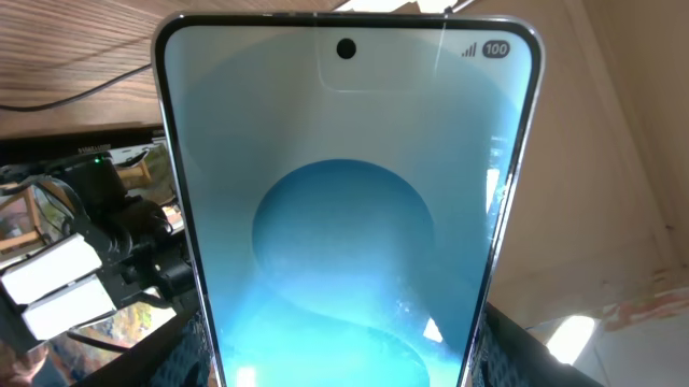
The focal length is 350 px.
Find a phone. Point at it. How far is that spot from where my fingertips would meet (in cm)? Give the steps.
Where the fingertips would meet: pixel (341, 317), depth ≈ 9.5 cm
Phone: pixel (348, 117), depth ≈ 6.7 cm
Forward = object depth - fingertip depth = 6.7 - 9.5 = -2.8 cm
Right of the fingertips ≈ 0.2 cm
Down from the fingertips ≈ -4.8 cm
Distance = sqrt(forward^2 + right^2 + down^2) = sqrt((-2.8)^2 + 0.2^2 + (-4.8)^2) = 5.6 cm
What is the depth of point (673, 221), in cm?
75.8
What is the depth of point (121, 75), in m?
0.333
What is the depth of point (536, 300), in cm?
89.0
